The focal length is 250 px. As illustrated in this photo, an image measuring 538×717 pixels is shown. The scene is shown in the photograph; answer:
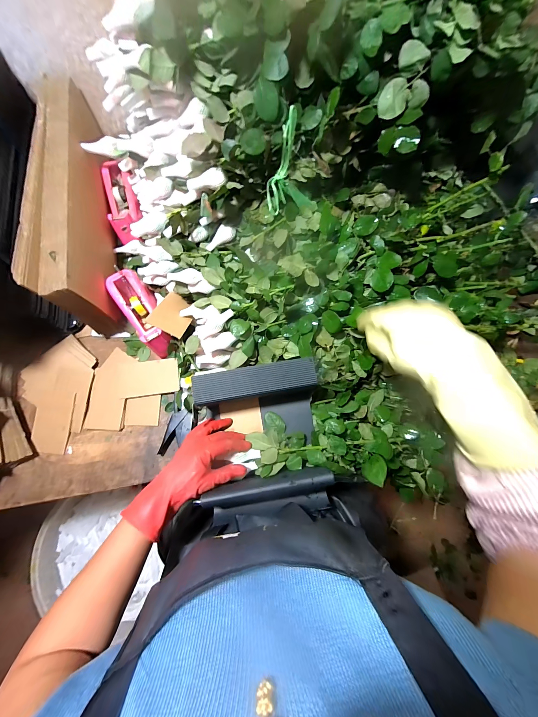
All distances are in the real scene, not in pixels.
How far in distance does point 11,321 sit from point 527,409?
32.99 inches

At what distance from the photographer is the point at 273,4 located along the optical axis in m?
0.367

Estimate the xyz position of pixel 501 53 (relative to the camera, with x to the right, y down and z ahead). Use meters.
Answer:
(0.377, -0.494, 0.412)

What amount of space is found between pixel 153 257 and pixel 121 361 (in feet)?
0.857

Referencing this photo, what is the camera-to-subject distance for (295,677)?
168 millimetres

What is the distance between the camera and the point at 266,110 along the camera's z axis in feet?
1.477

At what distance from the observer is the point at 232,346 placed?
52.3cm

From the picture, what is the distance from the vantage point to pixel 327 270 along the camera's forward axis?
1.624 feet

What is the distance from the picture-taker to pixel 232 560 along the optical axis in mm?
247

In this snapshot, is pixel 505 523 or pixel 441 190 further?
pixel 441 190

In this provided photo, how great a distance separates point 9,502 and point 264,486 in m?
0.589

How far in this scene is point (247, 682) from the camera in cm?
16.9

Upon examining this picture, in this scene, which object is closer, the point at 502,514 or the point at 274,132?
the point at 502,514

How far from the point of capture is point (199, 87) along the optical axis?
443mm

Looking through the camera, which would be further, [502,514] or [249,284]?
[249,284]

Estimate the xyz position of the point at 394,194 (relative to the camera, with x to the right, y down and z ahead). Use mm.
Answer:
(289, -377, 585)

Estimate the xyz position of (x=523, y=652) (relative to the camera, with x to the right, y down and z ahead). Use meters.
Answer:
(0.173, 0.200, 0.173)

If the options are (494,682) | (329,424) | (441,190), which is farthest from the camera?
(441,190)

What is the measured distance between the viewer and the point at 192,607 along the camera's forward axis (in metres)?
0.224

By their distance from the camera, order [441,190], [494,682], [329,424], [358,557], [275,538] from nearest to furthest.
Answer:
[494,682]
[358,557]
[275,538]
[329,424]
[441,190]

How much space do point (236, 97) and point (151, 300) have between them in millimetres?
419

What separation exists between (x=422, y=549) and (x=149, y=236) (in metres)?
1.753

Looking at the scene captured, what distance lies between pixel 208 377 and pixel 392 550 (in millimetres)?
1367
